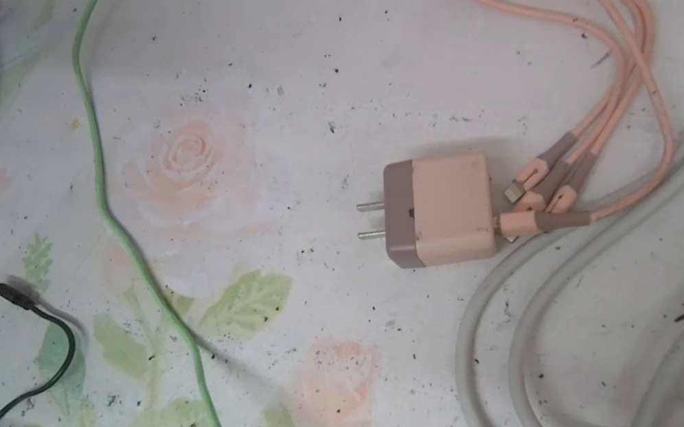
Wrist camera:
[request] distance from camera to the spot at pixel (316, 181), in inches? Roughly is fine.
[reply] Close to 10 inches.
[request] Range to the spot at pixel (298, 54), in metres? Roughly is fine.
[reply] About 0.28 metres.
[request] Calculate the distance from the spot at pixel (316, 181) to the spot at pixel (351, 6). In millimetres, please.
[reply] roughly 95 millimetres
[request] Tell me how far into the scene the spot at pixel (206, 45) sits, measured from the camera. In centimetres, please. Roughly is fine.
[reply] The depth is 30 centimetres.
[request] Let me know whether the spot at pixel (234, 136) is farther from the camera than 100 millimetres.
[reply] yes
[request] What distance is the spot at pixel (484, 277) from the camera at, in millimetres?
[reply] The spot at pixel (484, 277) sits about 200 millimetres away.
